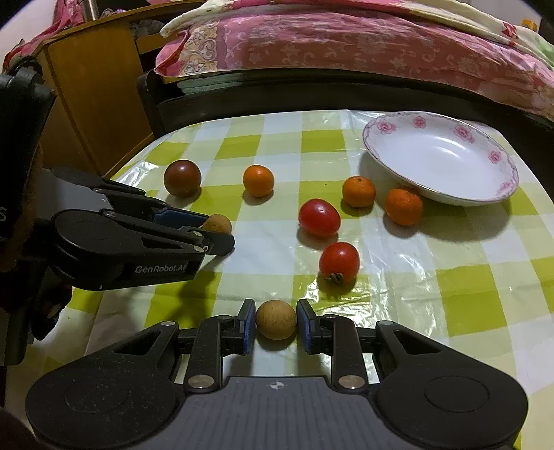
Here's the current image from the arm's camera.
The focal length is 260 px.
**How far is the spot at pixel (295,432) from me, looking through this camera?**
Around 4.0 centimetres

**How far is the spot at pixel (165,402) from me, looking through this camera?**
Around 4.5 centimetres

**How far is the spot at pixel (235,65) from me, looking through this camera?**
Around 33.9 centimetres

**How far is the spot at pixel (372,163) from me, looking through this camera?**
Around 26.5 centimetres

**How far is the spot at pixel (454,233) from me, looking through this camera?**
Around 18.7 centimetres

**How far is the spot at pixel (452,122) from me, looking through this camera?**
Around 25.3 centimetres

